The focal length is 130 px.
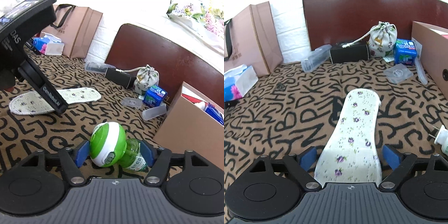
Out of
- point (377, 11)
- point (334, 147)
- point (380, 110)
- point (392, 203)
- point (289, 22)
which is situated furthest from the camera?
point (289, 22)

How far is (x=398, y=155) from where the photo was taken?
9.6 cm

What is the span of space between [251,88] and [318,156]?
33.3 cm

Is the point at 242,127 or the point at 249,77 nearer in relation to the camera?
the point at 242,127

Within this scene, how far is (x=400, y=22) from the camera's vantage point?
30.3 centimetres

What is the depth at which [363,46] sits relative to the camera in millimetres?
303

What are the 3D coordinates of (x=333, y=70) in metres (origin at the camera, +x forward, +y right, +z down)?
(0.303, -0.007, -0.101)

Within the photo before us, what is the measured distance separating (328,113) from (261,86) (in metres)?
0.252

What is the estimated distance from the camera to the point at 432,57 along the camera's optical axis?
0.749 feet

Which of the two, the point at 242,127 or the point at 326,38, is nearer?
the point at 242,127

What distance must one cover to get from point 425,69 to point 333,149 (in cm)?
32.3

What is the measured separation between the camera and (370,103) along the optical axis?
205 mm

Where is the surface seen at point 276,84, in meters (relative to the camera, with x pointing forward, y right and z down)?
(0.316, -0.162, -0.074)

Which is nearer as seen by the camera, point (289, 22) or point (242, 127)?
point (242, 127)

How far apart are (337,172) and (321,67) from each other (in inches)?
10.89

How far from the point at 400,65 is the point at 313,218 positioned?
0.320 metres

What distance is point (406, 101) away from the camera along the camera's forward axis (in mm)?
200

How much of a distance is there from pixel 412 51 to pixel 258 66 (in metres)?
0.453

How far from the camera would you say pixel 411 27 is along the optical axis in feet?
1.006

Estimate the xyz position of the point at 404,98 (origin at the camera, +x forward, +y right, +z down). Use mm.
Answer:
(206, 122, -25)

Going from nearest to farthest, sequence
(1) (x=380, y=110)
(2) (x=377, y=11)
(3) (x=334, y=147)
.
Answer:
1. (3) (x=334, y=147)
2. (1) (x=380, y=110)
3. (2) (x=377, y=11)

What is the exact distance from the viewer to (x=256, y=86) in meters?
0.330

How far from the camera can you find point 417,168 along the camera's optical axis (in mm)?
75
